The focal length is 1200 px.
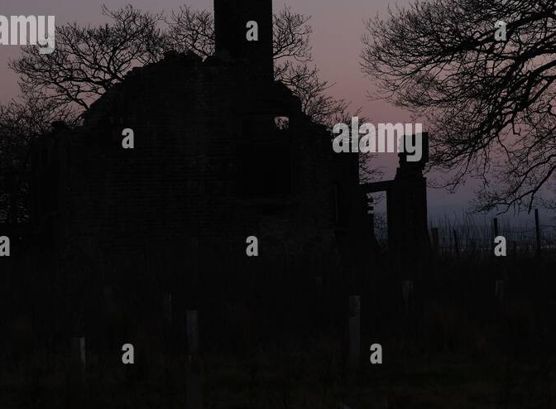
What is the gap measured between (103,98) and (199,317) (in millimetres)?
9222

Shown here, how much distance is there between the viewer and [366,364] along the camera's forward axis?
500 inches

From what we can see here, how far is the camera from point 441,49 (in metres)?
23.6

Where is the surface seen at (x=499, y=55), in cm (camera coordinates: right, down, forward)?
(434, -291, 2315)

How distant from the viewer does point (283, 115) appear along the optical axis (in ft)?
78.9

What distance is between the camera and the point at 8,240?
82.0 feet

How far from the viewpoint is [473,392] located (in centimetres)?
1105

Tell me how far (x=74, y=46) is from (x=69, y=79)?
121 centimetres

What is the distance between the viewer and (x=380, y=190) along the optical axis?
1016 inches

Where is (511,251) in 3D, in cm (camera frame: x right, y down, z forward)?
(459, 92, 2323)

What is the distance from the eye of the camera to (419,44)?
23.9 metres

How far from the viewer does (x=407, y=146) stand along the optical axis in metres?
24.6

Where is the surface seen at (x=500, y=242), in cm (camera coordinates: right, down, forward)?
(420, 73, 2233)

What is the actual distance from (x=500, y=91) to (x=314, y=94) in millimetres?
19272

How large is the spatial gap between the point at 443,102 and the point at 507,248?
3222 millimetres

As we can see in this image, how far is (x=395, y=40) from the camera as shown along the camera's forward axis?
24.2m
